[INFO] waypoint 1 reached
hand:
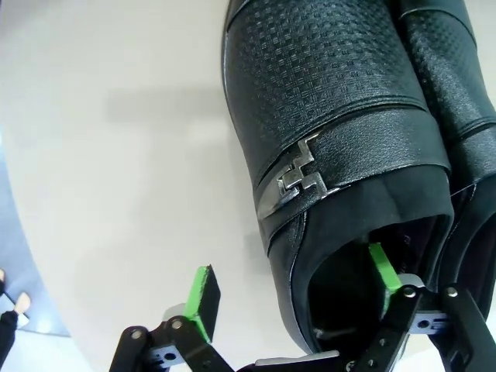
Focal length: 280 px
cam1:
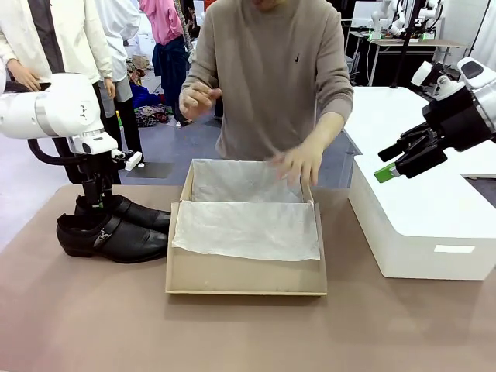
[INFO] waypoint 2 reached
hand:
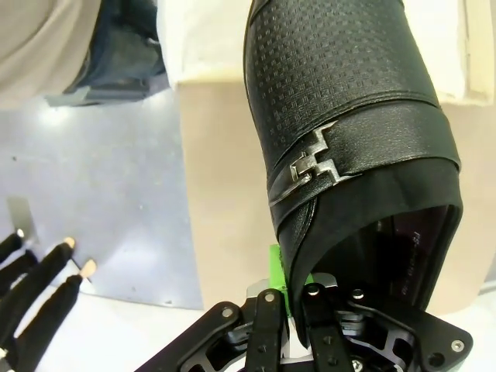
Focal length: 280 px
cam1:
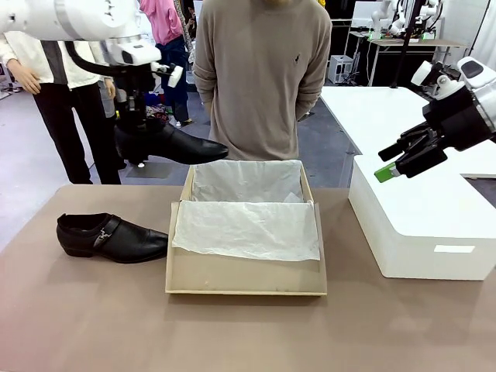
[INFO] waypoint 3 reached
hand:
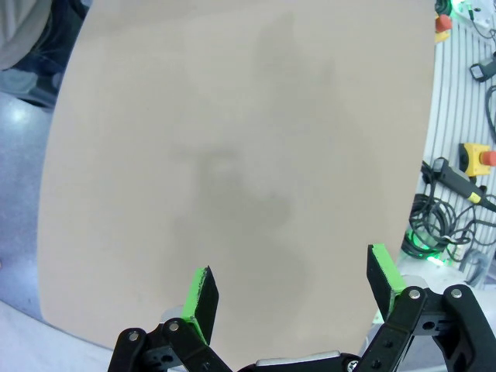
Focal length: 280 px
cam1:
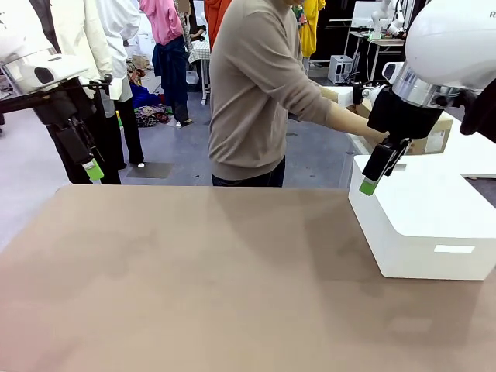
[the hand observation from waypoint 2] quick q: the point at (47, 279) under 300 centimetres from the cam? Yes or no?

Yes

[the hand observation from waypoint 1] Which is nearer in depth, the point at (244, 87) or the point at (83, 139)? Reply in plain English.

The nearer one is the point at (244, 87).

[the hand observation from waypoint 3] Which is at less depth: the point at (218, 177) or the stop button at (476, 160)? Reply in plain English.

Closer: the point at (218, 177)

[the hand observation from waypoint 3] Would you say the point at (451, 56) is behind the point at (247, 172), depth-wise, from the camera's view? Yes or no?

Yes

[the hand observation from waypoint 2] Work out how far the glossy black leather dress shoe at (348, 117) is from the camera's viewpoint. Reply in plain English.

About 9 centimetres.

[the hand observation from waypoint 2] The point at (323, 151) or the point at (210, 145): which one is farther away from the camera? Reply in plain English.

Farther: the point at (210, 145)

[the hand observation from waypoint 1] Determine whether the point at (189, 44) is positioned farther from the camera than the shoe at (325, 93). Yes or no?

Yes

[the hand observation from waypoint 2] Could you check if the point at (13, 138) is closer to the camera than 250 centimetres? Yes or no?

Yes

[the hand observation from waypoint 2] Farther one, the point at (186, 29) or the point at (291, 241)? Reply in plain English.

The farther one is the point at (186, 29).

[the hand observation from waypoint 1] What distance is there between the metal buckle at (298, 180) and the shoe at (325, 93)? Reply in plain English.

About 3 centimetres apart.

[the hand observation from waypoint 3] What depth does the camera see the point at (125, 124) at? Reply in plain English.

I'd estimate 37 centimetres.

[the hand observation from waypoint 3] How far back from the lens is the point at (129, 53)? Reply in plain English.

36 centimetres from the camera.

